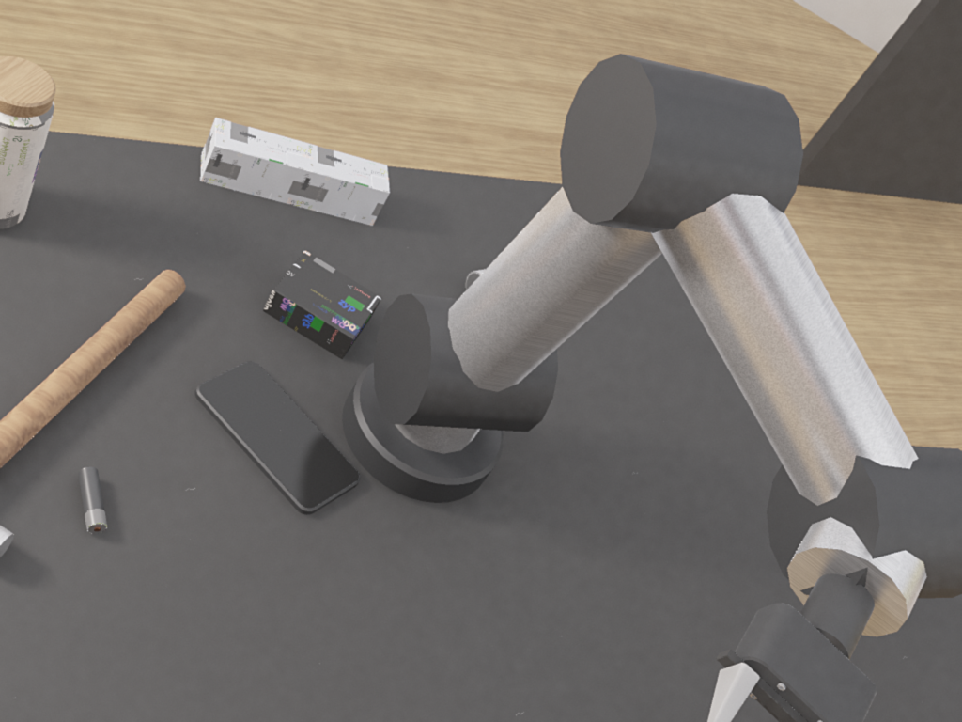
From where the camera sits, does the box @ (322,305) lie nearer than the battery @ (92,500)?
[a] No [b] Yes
a
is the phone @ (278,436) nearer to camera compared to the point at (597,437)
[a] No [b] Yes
b
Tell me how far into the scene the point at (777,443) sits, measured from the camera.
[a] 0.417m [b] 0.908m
b
